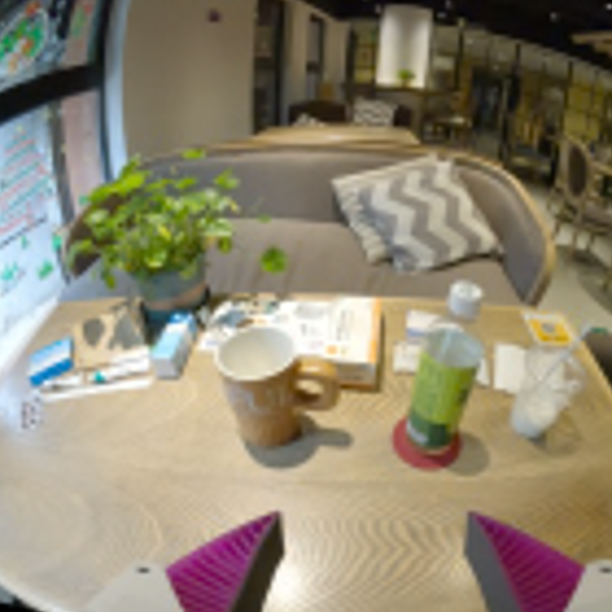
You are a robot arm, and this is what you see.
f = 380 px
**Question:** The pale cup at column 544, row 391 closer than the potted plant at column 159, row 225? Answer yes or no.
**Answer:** Yes.

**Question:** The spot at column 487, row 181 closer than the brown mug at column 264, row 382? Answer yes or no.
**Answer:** No.

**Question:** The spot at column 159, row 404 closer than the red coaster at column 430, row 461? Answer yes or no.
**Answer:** No.

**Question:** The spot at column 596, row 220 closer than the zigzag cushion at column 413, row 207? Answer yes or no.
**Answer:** No.

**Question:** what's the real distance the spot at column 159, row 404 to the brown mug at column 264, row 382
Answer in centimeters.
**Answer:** About 23 centimeters.

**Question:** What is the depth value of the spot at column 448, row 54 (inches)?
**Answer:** About 182 inches.

